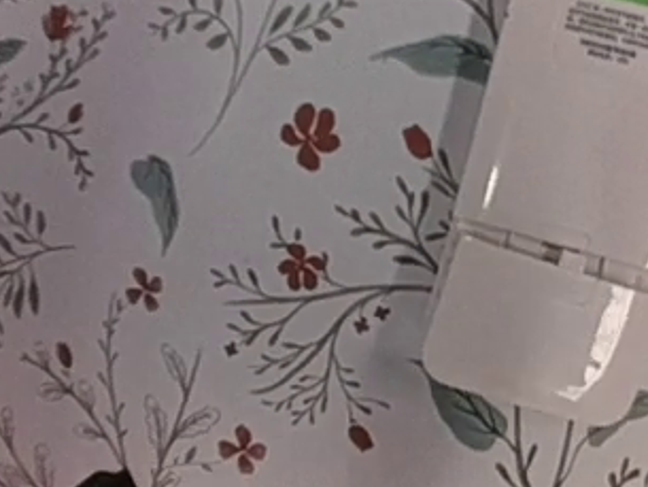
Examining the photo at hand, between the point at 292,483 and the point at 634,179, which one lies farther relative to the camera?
the point at 292,483

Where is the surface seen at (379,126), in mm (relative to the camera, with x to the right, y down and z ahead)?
(15, -31, 190)

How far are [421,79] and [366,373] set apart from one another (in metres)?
0.081

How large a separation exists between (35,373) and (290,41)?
13.5cm

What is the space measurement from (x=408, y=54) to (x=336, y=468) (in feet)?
0.384

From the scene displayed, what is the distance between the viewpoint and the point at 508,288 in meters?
0.170

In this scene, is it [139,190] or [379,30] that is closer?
[379,30]

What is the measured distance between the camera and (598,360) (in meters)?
0.166

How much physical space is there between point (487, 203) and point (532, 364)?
0.135ft

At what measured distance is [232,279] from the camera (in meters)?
0.205

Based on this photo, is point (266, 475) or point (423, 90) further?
point (266, 475)

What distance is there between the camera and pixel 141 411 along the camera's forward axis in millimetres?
217

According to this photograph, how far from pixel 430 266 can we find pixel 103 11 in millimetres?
125

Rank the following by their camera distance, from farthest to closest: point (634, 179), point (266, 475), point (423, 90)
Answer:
point (266, 475) > point (423, 90) > point (634, 179)

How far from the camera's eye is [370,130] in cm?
19.1

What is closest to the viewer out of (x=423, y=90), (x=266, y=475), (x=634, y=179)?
(x=634, y=179)

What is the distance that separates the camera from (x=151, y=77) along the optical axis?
207mm

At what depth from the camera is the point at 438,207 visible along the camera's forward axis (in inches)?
7.40

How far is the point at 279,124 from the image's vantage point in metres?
0.197

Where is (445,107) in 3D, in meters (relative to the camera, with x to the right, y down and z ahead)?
(0.032, -0.036, 0.185)

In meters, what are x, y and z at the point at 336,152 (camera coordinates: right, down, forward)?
(0.003, -0.024, 0.194)

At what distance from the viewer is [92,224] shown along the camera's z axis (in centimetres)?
21.6

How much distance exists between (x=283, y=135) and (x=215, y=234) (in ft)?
0.113
